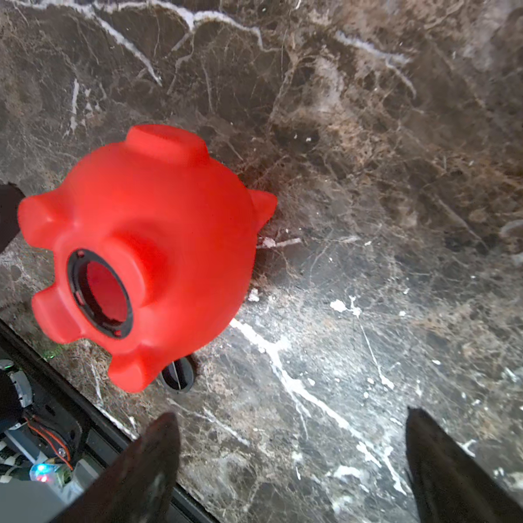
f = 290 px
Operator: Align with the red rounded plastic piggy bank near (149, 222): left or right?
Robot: left
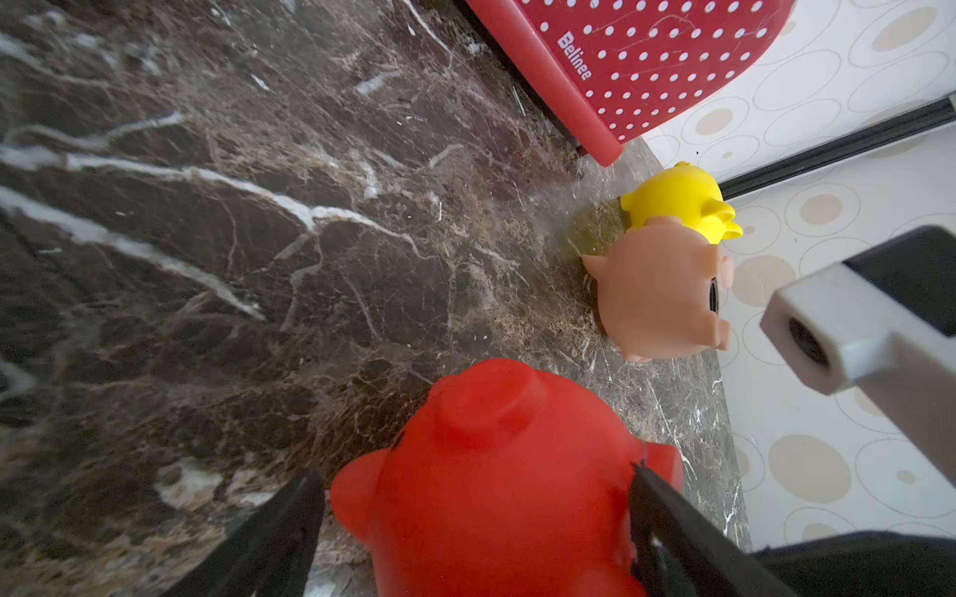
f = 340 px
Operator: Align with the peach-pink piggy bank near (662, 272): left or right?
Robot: right
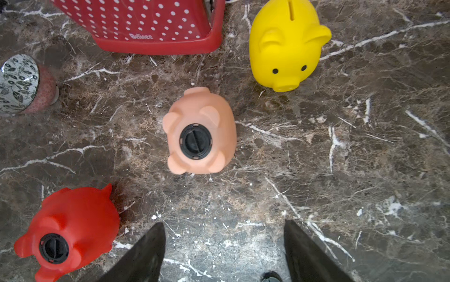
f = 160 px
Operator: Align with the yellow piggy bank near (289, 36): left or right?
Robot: right
